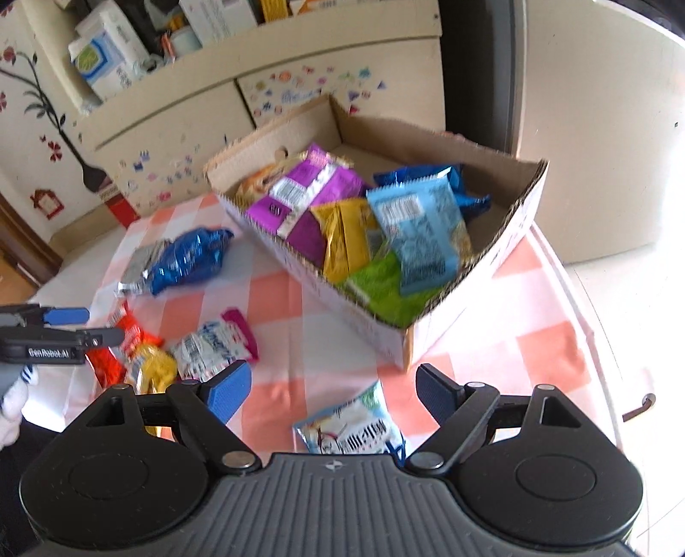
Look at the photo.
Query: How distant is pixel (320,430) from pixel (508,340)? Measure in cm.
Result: 15 cm.
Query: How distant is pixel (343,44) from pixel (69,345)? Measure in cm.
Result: 42 cm.
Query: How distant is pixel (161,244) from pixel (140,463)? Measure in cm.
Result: 36 cm.
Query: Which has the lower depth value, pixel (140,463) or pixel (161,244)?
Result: Pixel (140,463).
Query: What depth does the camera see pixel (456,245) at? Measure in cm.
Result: 22 cm.
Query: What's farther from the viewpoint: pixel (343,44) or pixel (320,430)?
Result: Pixel (343,44).
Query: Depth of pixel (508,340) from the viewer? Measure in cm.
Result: 22 cm.
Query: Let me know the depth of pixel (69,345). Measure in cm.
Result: 17 cm.
